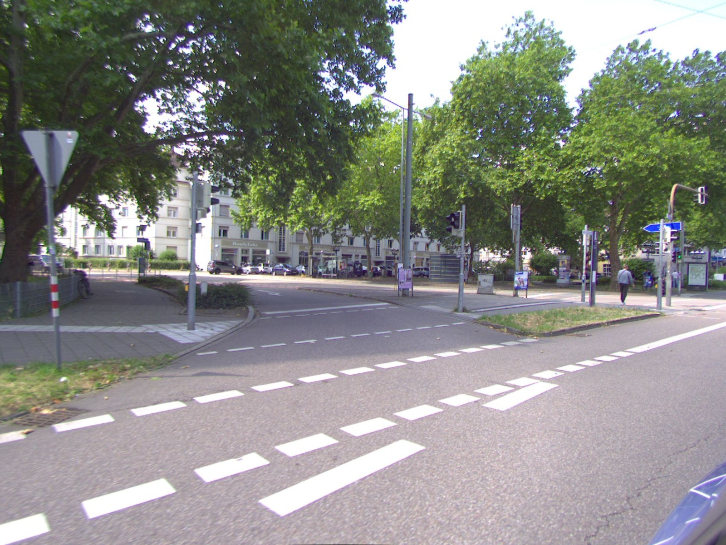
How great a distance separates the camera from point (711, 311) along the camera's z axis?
18.1m

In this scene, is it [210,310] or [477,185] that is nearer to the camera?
[210,310]

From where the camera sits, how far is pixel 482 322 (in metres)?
12.4

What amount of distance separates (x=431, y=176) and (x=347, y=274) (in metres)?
21.1

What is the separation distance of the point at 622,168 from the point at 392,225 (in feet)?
80.0

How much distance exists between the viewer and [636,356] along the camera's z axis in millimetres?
8094

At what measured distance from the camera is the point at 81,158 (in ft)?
54.2

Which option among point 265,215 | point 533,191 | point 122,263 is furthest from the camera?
point 122,263

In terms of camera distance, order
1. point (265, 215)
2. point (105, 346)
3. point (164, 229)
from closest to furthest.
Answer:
point (105, 346) < point (265, 215) < point (164, 229)

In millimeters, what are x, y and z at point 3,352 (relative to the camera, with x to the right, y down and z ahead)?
(-5552, 1184, 6728)

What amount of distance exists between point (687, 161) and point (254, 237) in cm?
5488

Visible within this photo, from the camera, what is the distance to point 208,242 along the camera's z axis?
213 feet

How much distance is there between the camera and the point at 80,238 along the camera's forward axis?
76569 mm

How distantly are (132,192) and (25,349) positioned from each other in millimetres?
18884

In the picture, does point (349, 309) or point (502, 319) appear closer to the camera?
point (502, 319)

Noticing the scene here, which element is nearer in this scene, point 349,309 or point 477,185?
point 349,309

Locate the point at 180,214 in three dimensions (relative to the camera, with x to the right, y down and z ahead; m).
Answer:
(-29.02, -8.85, 70.25)

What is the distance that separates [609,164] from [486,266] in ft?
72.0

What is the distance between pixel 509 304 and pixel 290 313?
8.60 metres

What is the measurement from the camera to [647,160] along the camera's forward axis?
29.0 meters

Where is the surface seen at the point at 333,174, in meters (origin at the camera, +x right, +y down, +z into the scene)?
(-1.39, -4.37, 20.76)

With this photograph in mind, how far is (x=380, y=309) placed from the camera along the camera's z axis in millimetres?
15620

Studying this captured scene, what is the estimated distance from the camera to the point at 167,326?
33.4 feet
